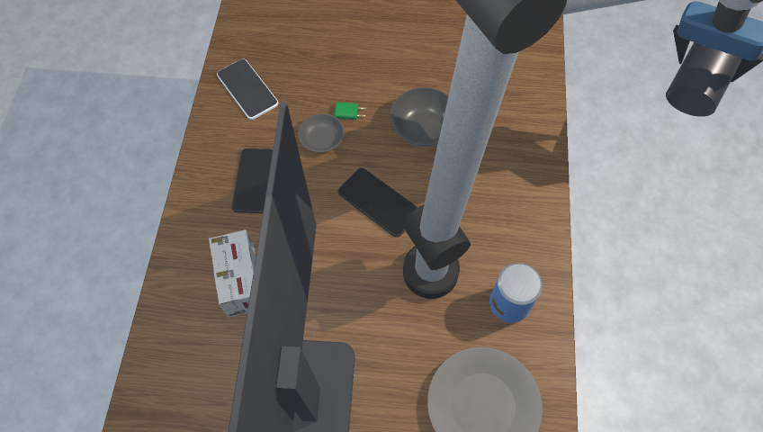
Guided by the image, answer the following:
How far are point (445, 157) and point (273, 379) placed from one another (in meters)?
0.357

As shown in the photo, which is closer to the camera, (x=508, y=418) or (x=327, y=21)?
(x=508, y=418)

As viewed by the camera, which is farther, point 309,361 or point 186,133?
point 186,133

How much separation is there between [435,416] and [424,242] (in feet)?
0.972

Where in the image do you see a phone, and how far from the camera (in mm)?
[377, 201], 1263 mm

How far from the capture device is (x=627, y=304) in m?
2.042

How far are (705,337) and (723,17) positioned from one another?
1.360 metres

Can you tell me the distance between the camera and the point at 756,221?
216.4 centimetres

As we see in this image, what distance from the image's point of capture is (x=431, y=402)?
107.9 cm

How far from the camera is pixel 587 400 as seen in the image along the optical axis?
1912 mm

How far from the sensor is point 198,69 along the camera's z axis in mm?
2481

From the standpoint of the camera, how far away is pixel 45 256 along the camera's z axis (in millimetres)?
2141

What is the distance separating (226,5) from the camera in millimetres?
1506

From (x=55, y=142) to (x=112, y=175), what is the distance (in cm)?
27.0

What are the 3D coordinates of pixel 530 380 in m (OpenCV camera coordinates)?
(0.252, 0.278, 1.093)

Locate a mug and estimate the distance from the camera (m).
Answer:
(704,78), 1.041 m

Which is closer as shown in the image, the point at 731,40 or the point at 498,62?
the point at 498,62

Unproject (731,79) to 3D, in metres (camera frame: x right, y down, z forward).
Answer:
(0.577, -0.225, 1.064)

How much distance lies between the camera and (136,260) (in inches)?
83.91
